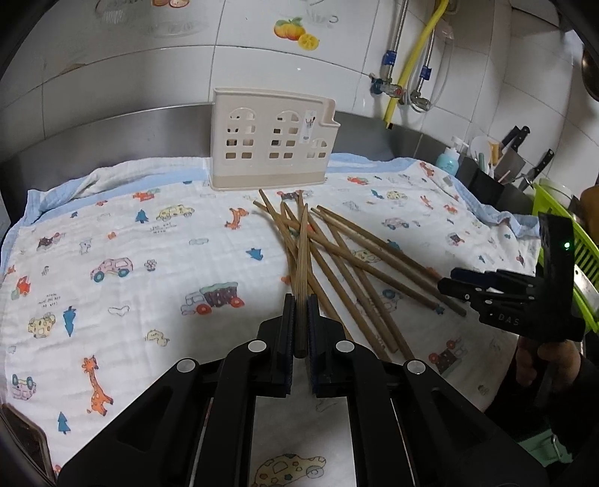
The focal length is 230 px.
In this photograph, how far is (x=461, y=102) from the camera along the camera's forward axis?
1.550ft

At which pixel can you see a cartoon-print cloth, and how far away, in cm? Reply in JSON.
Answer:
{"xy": [131, 232], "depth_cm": 21.2}

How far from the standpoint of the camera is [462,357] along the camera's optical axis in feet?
0.55

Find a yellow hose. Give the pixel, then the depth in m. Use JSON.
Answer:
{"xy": [411, 61], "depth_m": 0.397}

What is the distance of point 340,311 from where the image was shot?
196 mm

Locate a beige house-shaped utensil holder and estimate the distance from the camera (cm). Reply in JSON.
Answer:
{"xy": [271, 141], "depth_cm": 29.1}

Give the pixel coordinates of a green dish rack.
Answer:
[583,254]

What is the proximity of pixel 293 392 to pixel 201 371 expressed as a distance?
0.301 feet

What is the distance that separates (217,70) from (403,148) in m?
0.56

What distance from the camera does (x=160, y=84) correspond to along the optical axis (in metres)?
0.26

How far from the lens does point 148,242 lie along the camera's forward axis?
208 mm

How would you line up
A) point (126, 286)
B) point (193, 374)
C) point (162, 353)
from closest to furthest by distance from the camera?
1. point (193, 374)
2. point (162, 353)
3. point (126, 286)

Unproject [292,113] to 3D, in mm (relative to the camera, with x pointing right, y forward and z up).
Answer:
(-13, 273, 171)

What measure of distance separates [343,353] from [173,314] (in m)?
0.15

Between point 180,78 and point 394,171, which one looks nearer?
point 180,78

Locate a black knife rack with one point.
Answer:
[498,176]

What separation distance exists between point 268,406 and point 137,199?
0.30 meters

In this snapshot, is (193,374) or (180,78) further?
(180,78)

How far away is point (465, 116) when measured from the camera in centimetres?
48.3

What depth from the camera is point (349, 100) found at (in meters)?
0.45

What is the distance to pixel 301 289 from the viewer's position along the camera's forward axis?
14.0 centimetres

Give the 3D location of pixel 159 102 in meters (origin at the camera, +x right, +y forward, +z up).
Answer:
(-0.236, 0.273, 0.232)
